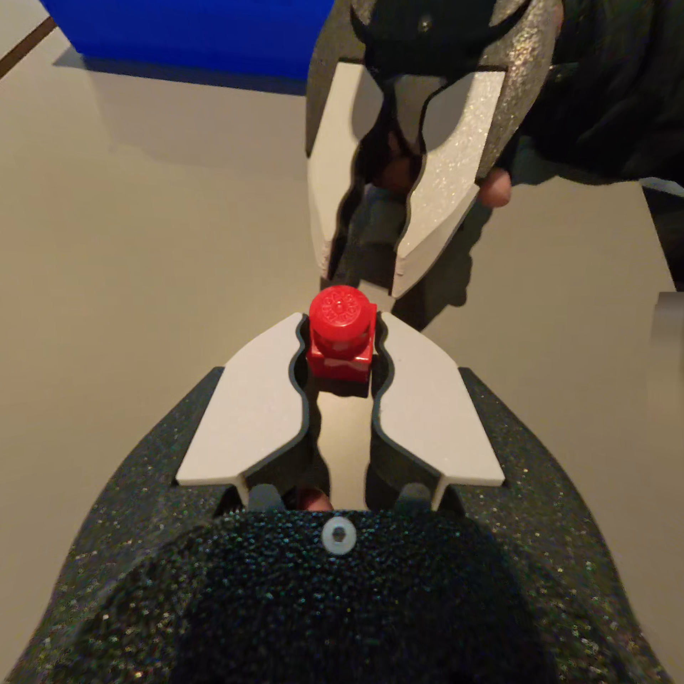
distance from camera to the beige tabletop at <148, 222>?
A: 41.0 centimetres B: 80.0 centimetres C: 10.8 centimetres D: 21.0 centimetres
D
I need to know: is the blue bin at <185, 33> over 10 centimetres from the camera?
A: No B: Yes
B
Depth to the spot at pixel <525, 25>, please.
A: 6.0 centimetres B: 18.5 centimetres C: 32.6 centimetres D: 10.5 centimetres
D
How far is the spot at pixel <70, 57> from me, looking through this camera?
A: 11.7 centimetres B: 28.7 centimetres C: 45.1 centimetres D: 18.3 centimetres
B
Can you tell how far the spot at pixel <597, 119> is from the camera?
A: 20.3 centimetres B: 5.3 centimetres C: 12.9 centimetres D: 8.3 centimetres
A
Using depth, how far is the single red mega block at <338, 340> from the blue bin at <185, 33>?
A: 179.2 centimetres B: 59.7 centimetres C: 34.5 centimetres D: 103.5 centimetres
C
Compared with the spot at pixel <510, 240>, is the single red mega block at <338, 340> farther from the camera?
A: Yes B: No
B
